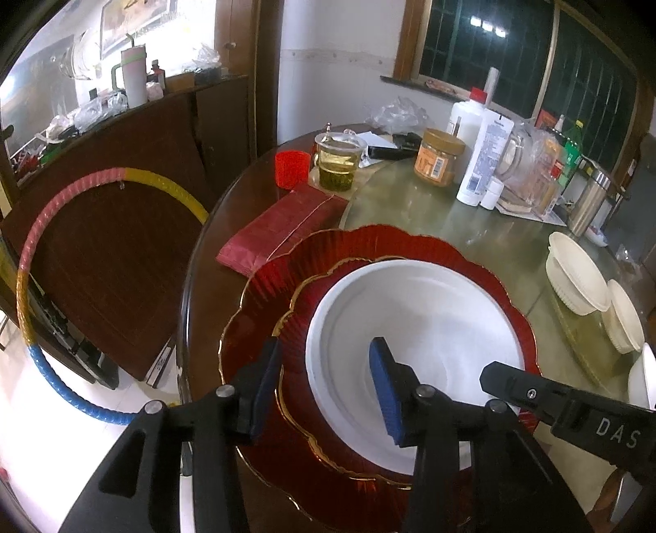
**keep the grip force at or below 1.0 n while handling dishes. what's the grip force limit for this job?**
the grip force should stay at or below 1.0 n.

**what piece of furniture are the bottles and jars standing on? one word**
table

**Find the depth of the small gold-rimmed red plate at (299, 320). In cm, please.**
Approximately 15.5 cm.

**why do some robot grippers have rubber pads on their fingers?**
rubber pads add friction so the gripper can hold things without squeezing too hard.

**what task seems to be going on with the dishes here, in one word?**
stacking

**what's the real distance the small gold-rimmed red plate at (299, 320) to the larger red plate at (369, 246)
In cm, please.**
My estimate is 7.9 cm.

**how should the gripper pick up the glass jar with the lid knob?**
grip it gently around the body and keep it upright so the lid doesn't fall off.

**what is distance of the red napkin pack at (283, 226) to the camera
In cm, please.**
Roughly 27.4 cm.

